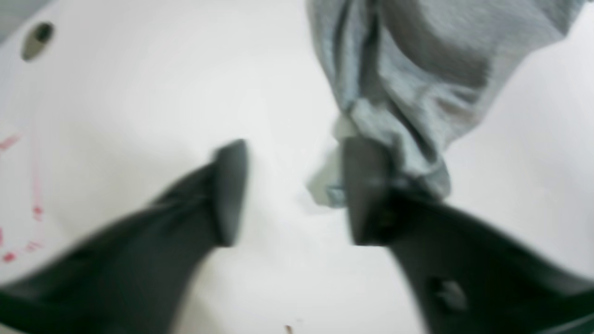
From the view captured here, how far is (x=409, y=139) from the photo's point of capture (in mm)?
224

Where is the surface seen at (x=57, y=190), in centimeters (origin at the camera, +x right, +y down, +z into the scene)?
(-28.9, 2.5, 29.3)

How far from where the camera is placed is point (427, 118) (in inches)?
8.61

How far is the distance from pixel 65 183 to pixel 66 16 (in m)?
0.281

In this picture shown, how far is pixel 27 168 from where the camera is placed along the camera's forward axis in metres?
0.315

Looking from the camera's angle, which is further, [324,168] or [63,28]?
[63,28]

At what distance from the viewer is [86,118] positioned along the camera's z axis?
31.7 cm

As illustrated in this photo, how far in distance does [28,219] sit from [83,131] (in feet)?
0.393

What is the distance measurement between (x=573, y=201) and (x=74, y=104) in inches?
21.14

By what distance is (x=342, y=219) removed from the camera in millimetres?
221

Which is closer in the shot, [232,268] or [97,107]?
[232,268]

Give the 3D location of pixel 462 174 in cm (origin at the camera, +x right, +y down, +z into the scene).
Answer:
(13.3, 0.4, 20.9)

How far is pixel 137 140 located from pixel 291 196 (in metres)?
0.200

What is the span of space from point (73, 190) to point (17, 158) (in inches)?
4.78

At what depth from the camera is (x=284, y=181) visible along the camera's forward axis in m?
0.242

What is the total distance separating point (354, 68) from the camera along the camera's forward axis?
25.7 centimetres

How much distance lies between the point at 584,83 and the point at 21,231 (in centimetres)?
59.3

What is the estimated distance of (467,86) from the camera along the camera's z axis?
0.229 m

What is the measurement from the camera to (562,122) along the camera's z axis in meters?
0.203

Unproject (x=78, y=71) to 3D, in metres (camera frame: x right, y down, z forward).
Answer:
(-0.309, -0.136, 0.344)
